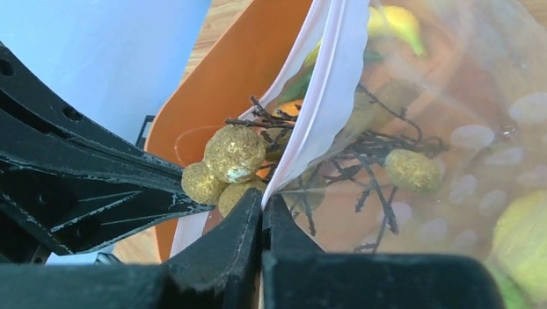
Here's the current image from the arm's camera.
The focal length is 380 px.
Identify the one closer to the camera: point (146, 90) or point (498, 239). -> Point (498, 239).
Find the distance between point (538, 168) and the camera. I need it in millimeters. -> 296 millimetres.
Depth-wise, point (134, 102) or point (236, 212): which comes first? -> Point (236, 212).
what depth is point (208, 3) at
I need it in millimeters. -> 951 millimetres.
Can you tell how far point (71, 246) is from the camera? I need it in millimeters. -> 192 millimetres.
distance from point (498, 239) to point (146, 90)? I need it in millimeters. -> 781 millimetres.
